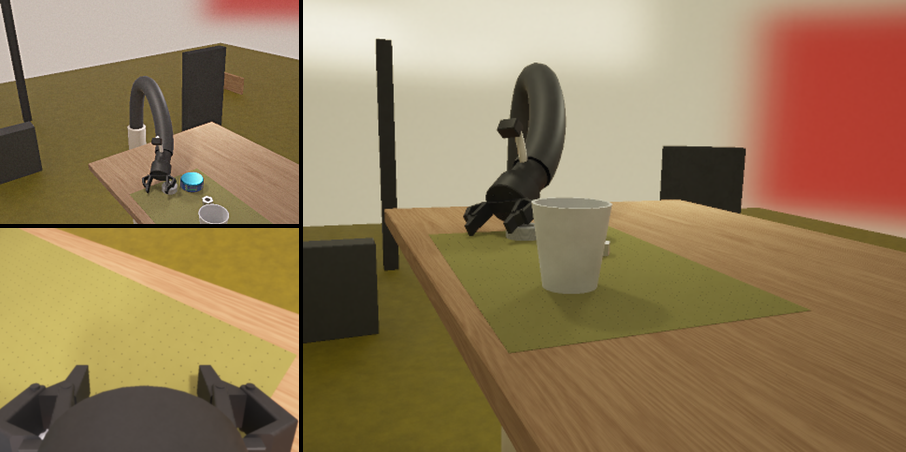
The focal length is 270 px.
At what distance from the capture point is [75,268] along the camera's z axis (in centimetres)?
27.7

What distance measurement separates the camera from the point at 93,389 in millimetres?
183

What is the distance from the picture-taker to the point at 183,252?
1.537 meters

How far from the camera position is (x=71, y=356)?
20.4cm

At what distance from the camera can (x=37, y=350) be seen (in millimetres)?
212

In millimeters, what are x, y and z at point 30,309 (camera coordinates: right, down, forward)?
(-107, -28, 246)

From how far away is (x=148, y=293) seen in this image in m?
0.236

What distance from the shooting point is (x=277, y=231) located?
154.0 cm

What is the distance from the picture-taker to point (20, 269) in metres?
0.291

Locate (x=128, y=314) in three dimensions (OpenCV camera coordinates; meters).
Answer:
(-0.017, -0.021, 0.223)

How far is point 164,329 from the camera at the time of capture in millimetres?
207

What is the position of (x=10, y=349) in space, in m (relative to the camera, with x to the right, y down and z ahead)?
(-0.110, 0.007, 0.218)
